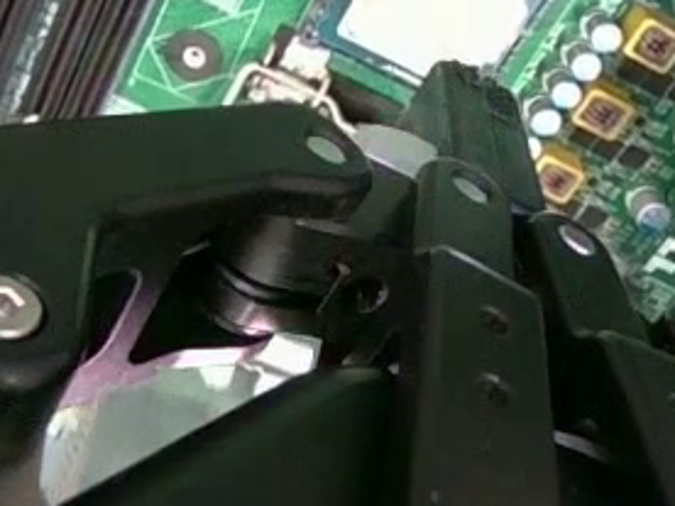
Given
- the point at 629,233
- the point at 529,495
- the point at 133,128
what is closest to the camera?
the point at 529,495

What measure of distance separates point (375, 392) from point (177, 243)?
1.07 inches

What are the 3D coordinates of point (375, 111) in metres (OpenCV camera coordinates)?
(0.008, -0.031, 0.210)

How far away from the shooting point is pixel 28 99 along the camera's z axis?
209 millimetres

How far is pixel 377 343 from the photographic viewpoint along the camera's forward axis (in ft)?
0.32

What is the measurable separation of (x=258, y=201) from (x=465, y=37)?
4.13 inches

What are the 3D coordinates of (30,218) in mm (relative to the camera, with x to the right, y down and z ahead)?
(-26, -3, 82)

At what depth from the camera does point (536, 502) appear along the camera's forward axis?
0.07 m

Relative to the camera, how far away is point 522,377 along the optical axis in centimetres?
8.7

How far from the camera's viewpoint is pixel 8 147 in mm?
89

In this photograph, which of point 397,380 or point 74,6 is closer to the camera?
point 397,380

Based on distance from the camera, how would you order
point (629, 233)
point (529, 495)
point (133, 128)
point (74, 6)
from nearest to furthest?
1. point (529, 495)
2. point (133, 128)
3. point (74, 6)
4. point (629, 233)

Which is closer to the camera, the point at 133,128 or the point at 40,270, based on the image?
the point at 40,270

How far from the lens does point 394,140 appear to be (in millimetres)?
142

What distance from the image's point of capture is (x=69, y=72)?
205 mm

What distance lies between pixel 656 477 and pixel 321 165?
4.9cm

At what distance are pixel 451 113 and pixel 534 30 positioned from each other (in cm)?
6.0

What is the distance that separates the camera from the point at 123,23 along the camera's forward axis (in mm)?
197

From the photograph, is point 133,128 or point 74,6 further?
point 74,6

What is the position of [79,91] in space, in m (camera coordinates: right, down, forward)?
(-0.054, -0.034, 0.207)

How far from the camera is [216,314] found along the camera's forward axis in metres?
0.11
